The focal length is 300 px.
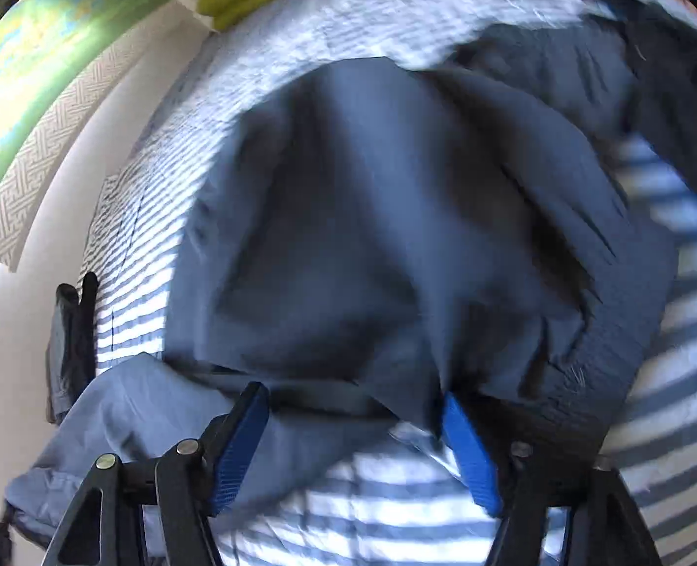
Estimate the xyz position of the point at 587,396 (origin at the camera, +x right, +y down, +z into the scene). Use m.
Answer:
(0.083, 0.038, 0.077)

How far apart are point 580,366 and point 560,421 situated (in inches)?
0.81

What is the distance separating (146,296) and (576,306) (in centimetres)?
31.5

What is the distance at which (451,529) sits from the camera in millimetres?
81

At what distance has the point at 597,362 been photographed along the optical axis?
0.255 feet

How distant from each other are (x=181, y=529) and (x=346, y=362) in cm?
8.8

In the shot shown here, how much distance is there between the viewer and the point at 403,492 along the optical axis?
0.315 ft

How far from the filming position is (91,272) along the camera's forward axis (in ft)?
1.273

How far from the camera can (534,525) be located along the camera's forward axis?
1.44 inches

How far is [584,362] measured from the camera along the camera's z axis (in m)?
0.081

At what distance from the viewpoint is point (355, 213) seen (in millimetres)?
124

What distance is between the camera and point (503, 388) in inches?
3.59

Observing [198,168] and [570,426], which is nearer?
[570,426]

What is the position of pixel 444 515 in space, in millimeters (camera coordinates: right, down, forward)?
(36, 85, 85)

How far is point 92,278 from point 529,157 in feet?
1.901

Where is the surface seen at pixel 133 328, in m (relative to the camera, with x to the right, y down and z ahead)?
(-0.212, 0.040, 0.246)

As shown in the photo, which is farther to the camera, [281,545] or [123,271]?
[123,271]

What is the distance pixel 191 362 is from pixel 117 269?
28.2 centimetres

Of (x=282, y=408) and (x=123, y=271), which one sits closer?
(x=282, y=408)

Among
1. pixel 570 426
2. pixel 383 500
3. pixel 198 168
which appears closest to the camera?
pixel 570 426

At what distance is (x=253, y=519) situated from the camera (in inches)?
4.81

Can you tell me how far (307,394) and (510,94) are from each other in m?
0.166

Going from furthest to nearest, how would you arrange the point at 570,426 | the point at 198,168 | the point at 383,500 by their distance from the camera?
the point at 198,168 > the point at 383,500 > the point at 570,426
